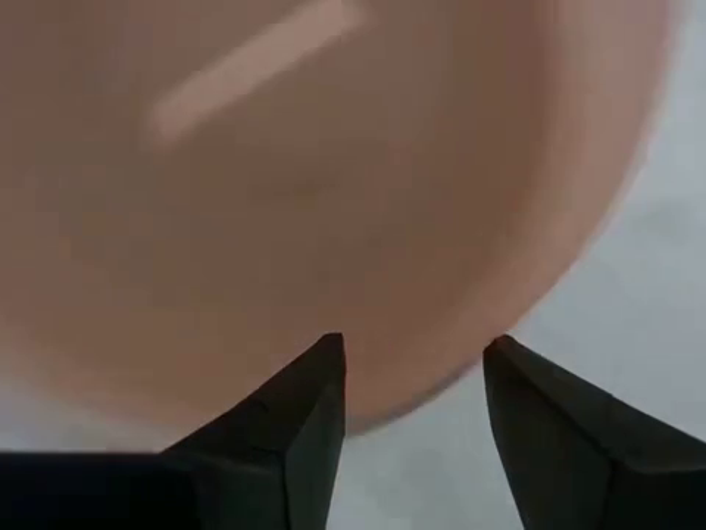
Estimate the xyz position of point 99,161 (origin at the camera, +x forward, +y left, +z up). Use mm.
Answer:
(175, 92, 38)

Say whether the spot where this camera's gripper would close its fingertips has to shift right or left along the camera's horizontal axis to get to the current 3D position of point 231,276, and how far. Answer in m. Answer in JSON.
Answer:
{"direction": "left", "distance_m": 0.059}

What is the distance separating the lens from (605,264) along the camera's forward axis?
0.228 meters

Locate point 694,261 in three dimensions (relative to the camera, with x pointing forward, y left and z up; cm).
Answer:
(23.7, -17.5, 0.2)

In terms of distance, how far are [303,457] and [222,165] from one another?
0.137 meters

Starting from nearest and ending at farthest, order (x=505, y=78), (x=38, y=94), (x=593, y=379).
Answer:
(x=38, y=94) < (x=505, y=78) < (x=593, y=379)

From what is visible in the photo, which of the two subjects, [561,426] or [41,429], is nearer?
[561,426]

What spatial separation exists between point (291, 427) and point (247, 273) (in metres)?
0.121

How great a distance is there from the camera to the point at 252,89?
180 millimetres

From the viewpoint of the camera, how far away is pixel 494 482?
0.704ft

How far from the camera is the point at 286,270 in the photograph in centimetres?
18.0

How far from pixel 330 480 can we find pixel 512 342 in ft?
0.145

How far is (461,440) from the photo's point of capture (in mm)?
212

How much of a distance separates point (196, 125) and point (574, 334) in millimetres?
191

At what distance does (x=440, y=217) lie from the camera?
7.46 inches

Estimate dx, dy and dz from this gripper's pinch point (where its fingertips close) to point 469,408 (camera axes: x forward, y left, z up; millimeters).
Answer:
(102, -38, -45)

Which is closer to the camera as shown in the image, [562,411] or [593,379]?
[562,411]

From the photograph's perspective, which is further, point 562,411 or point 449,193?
point 449,193

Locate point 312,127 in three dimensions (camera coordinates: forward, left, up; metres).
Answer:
(0.183, 0.015, 0.052)

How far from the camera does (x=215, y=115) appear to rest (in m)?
0.179

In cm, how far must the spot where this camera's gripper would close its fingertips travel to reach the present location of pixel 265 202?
9.6

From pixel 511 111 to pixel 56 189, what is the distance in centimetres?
17.5

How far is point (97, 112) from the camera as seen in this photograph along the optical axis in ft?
0.568

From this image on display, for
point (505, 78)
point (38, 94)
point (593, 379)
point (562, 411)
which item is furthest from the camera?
point (593, 379)

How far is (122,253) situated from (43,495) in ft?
0.507

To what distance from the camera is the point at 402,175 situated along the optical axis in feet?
0.613

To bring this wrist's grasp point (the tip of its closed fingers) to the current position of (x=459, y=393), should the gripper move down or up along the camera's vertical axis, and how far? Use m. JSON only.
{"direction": "down", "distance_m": 0.038}
